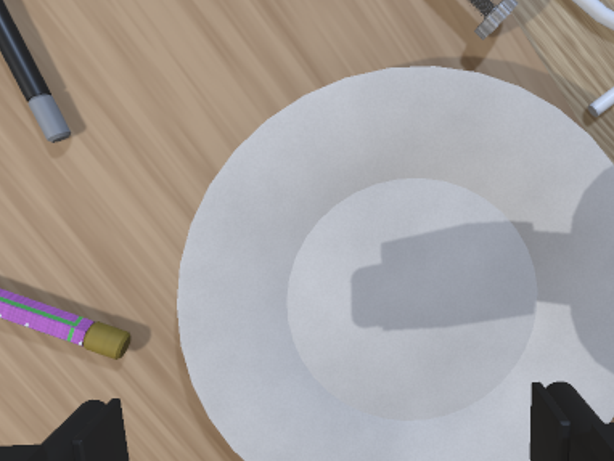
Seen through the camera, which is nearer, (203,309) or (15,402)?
(203,309)

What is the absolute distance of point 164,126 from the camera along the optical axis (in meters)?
0.179

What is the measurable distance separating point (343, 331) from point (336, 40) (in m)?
0.097

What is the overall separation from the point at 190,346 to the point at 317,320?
0.042 metres

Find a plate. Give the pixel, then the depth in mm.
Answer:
(410, 278), 177 mm

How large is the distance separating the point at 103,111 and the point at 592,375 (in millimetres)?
185

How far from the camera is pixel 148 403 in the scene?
195 mm

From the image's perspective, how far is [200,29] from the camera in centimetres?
17.4

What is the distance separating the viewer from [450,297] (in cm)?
17.8

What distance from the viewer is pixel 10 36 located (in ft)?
0.563

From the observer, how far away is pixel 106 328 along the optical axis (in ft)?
0.605

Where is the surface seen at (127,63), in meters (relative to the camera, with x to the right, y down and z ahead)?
(-0.057, -0.054, 0.177)

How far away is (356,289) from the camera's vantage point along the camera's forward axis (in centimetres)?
17.9

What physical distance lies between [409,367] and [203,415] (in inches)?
3.02

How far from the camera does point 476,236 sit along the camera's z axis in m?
0.174

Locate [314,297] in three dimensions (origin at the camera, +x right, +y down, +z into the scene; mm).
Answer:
(3, 23, 181)
